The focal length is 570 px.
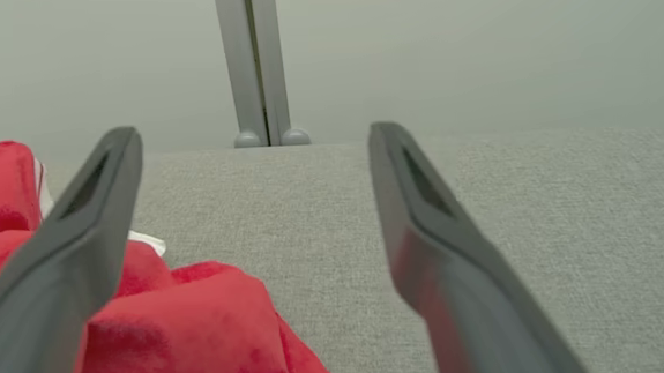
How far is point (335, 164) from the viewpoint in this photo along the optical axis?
1.533 feet

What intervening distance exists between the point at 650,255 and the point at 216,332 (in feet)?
0.810

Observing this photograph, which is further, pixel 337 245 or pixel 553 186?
pixel 553 186

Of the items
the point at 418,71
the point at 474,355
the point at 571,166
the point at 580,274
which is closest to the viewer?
the point at 474,355

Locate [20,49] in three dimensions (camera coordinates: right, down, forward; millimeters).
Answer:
(-448, -194, 753)

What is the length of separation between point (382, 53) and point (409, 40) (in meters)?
0.036

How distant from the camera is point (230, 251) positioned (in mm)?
367

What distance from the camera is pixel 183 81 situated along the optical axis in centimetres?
77.0

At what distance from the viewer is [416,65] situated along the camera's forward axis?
2.440 ft

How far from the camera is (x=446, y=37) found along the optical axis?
722mm

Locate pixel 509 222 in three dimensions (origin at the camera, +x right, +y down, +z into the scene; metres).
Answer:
(0.107, 0.020, 0.378)

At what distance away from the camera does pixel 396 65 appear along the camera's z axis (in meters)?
0.745

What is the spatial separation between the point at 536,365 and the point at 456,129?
29.01 inches

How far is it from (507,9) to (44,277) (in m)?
0.708

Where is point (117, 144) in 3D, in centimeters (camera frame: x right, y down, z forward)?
(-3.9, -0.7, 10.0)

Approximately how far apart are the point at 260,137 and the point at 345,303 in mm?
517

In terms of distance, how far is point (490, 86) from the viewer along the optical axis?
2.474ft

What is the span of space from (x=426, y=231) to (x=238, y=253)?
28.7 cm

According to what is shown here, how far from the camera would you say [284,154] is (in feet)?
1.615

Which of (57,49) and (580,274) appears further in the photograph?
(57,49)

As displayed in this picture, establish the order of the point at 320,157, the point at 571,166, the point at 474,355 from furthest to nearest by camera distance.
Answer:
the point at 320,157
the point at 571,166
the point at 474,355

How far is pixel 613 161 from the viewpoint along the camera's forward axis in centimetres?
43.8

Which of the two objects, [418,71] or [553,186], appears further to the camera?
[418,71]
